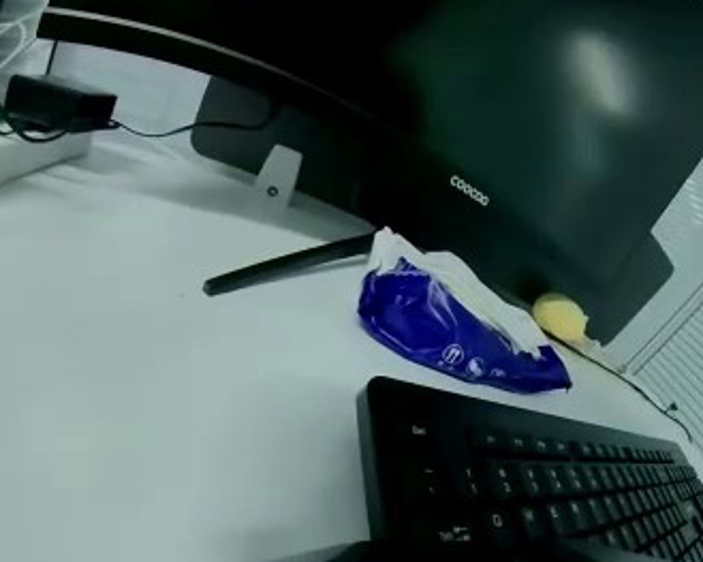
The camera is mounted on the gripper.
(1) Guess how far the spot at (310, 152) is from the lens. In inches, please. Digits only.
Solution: 15.1
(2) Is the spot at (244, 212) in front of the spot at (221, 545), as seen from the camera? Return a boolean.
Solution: False
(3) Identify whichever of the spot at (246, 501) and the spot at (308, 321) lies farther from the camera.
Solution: spot at (308, 321)
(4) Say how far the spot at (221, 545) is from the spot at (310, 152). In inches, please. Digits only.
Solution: 14.8
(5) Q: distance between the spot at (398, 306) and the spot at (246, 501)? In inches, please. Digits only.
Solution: 5.6
